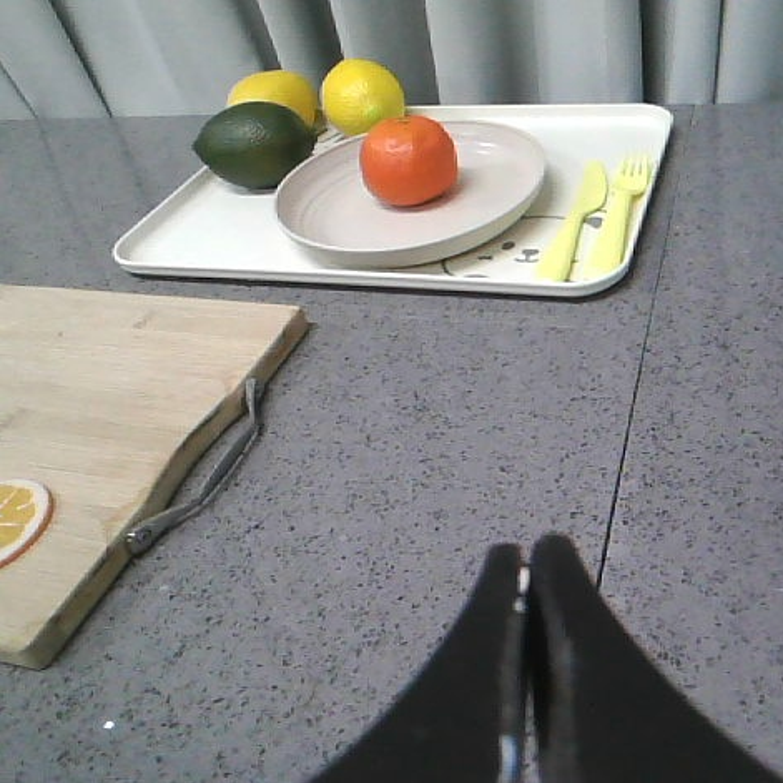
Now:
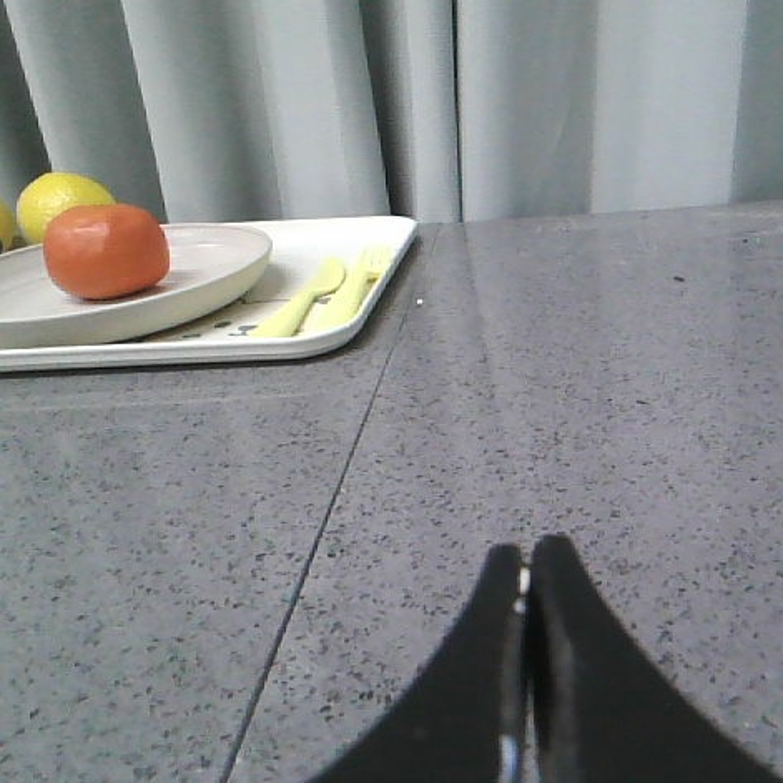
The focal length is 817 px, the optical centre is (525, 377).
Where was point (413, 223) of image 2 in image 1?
[668, 116]
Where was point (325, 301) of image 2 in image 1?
[593, 223]
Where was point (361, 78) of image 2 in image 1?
out of view
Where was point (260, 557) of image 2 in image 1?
[573, 515]
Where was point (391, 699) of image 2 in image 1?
[680, 661]
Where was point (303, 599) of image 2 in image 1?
[609, 561]
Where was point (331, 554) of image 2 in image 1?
[625, 521]
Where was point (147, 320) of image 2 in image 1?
[452, 249]
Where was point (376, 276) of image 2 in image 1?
[638, 195]
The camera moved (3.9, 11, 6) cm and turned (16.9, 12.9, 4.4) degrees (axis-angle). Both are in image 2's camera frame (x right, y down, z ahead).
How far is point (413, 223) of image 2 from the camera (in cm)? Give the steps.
Match in image 1: (668, 116)
Lens distortion: small
Without the rotation = (668, 116) rotated by (-16.9, -12.9, -4.4) degrees = (469, 365)
Shift in y = 365 − 223 = 142 px
Pixels from centre = 365 − 377 = -12 px
Depth = (focal length × move down − pixels from centre × move ahead) ÷ shift = (817 × 11 − (-12) × 6) ÷ 142 = (8987 − (-72)) ÷ 142 = 9059 ÷ 142 = 63.8 cm
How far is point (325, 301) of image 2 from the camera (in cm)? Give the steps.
Match in image 1: (593, 223)
Lens distortion: small
Without the rotation = (593, 223) rotated by (-16.9, -12.9, -4.4) degrees = (405, 469)
Shift in y = 469 − 301 = 168 px
Pixels from centre = 469 − 377 = 92 px
Depth = (focal length × move down − pixels from centre × move ahead) ÷ shift = (817 × 11 − 92 × 6) ÷ 168 = (8987 − 552) ÷ 168 = 8435 ÷ 168 = 50.2 cm
